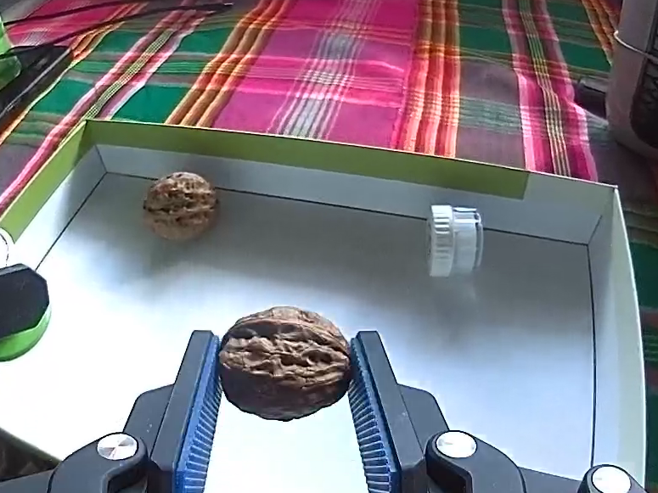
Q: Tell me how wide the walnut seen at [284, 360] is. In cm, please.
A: Around 2.8cm
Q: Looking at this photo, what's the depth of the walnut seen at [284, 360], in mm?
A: Around 108mm
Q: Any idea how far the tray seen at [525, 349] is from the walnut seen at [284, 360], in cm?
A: Around 11.0cm
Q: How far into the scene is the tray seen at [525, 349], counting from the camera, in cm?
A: Around 17.0cm
